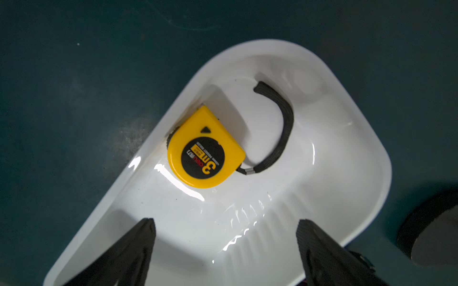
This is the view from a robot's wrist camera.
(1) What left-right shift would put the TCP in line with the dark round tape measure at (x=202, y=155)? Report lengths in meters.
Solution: left 0.019 meters
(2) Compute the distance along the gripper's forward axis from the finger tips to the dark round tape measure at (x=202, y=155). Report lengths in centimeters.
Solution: 4.7 centimeters
